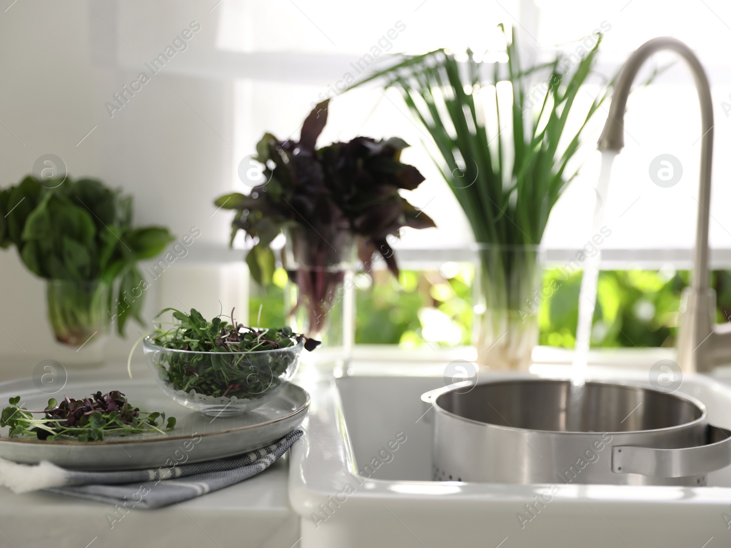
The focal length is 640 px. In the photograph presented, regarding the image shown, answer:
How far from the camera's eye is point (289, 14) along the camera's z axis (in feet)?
3.88

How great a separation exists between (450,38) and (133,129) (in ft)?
2.00

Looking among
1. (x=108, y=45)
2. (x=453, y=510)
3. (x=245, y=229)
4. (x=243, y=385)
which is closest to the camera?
(x=453, y=510)

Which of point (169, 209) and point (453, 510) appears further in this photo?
point (169, 209)

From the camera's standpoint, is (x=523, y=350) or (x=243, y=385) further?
(x=523, y=350)

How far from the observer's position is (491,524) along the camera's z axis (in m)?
0.48

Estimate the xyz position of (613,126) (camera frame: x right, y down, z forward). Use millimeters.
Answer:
(301, -179, 779)

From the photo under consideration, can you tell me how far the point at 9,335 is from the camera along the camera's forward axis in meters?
1.15

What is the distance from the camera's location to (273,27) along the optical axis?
1181 mm

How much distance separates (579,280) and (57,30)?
6.10 ft

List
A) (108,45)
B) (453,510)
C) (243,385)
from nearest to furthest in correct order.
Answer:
(453,510), (243,385), (108,45)

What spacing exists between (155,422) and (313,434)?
16 centimetres

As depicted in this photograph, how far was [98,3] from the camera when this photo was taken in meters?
1.12

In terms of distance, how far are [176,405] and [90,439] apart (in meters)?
0.14

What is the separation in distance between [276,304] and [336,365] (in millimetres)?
1606

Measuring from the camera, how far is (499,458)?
63cm

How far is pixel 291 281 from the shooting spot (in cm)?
93

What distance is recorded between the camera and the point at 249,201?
0.87 m

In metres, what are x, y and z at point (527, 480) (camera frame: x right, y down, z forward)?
(0.15, 0.20, 0.61)

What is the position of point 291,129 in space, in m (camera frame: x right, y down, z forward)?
(-0.14, -0.27, 1.19)

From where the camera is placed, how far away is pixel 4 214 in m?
0.94

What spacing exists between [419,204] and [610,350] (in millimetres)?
517

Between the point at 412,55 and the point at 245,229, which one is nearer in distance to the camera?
the point at 245,229
